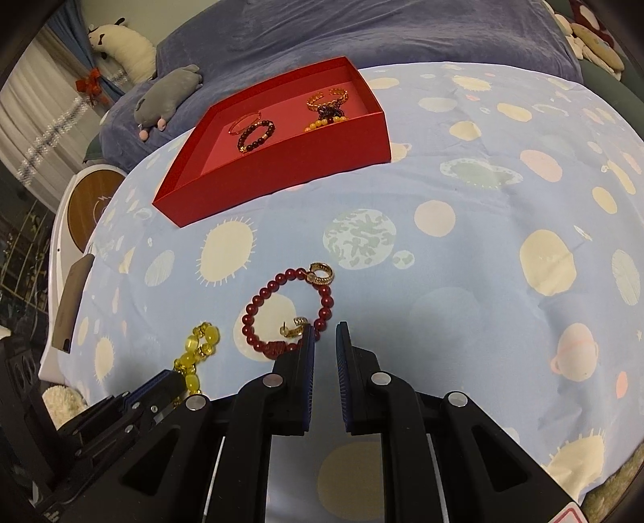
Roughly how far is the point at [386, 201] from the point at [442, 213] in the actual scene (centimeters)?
4 cm
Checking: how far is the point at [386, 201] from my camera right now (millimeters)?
177 mm
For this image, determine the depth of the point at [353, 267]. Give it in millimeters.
161 mm
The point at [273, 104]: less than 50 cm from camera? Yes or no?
yes
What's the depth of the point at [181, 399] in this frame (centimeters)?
15 cm
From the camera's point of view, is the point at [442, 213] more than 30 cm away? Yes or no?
no
